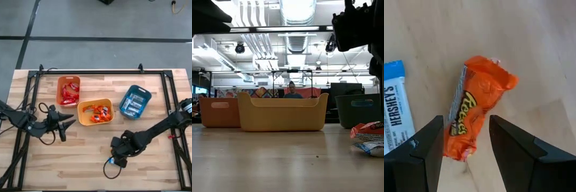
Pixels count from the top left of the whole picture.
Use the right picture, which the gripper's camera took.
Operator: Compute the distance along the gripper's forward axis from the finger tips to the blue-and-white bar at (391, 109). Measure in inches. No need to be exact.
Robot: 1 in forward.
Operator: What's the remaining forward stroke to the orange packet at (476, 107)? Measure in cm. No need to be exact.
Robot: Around 1 cm forward.
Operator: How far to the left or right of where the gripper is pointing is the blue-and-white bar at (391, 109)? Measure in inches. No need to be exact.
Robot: Approximately 2 in left.
